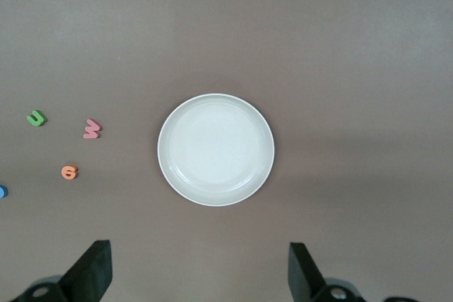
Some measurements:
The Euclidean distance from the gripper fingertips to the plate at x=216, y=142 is 36.9 cm.
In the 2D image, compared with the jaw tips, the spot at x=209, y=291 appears lower.
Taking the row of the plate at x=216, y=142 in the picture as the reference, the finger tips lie below it.
